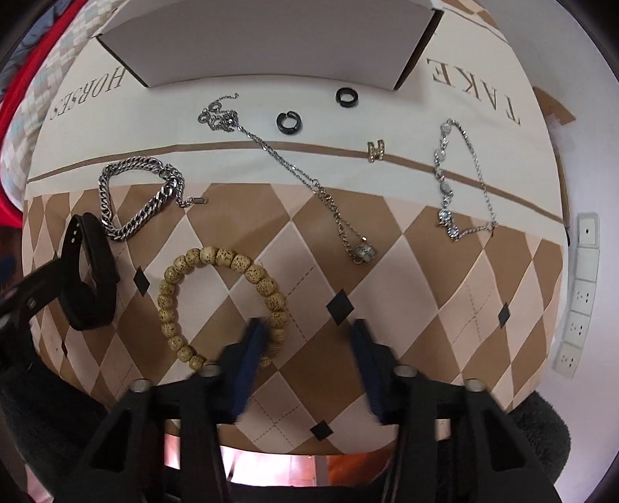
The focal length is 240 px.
**The surface at (287, 440) is how far from the camera? In meters, please.**
0.123 m

**What's the z-distance of the surface at (370, 223) from the camera? In meters, please.**
0.123 m

**distance from camera to the surface at (172, 339)? In meters, please.**
0.120 m

